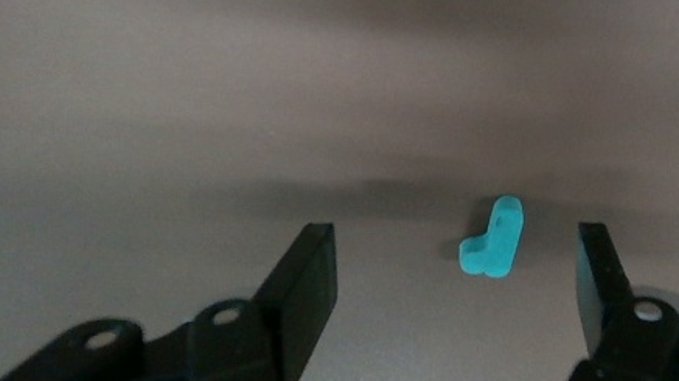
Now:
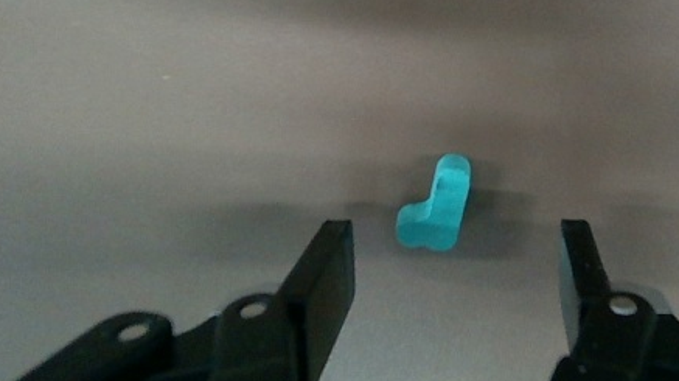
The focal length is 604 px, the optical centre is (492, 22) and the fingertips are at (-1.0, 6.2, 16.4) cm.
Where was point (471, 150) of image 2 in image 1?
[522, 192]
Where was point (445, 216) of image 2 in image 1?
[501, 248]
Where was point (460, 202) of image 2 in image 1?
[515, 237]
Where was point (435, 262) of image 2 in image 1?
[490, 286]
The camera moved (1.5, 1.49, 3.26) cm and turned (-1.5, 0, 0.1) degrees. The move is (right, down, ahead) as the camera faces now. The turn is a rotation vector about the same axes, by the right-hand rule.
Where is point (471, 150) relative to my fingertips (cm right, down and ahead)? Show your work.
In image 1: (522, 192)
Lens distortion: small
Without the rotation = (522, 192) rotated by (1.5, 0, -0.1) degrees = (522, 175)
Shift in x = 522 - 471 = 51 px
Pixels from centre = 522 - 492 = 30 px
Depth = (focal length * move right - pixels from centre * move ahead) / shift = (604 * 1.5 - 30 * 3.26) / 51 = (906 - 97.8) / 51 = 808.2 / 51 = 15.8 cm
Right of the camera = (x - centre x) * depth / focal length = (471 - 492) * 15.8 / 604 = -0.5 cm
Down from the camera = (y - centre y) * depth / focal length = (150 - 22) * 15.8 / 604 = 3.3 cm
Offset = (right, down, depth) - fingertips = (-0.5, 3.3, 15.8) - (-1.0, 6.2, 16.4) = (0.5, -2.9, -0.6) cm
Is that point where the fingertips would close? no
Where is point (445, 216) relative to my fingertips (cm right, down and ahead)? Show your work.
In image 1: (501, 248)
Lens distortion: small
Without the rotation = (501, 248) rotated by (1.5, 0, -0.1) degrees = (501, 230)
Shift in x = 501 - 445 = 56 px
Pixels from centre = 501 - 492 = 9 px
Depth = (focal length * move right - pixels from centre * move ahead) / shift = (604 * 1.5 - 9 * 3.26) / 56 = (906 - 29.34) / 56 = 876.66 / 56 = 15.7 cm
Right of the camera = (x - centre x) * depth / focal length = (445 - 492) * 15.7 / 604 = -1.2 cm
Down from the camera = (y - centre y) * depth / focal length = (216 - 22) * 15.7 / 604 = 5.0 cm
Offset = (right, down, depth) - fingertips = (-1.2, 5.0, 15.7) - (-1.0, 6.2, 16.4) = (-0.2, -1.2, -0.7) cm
Is that point where the fingertips would close? maybe
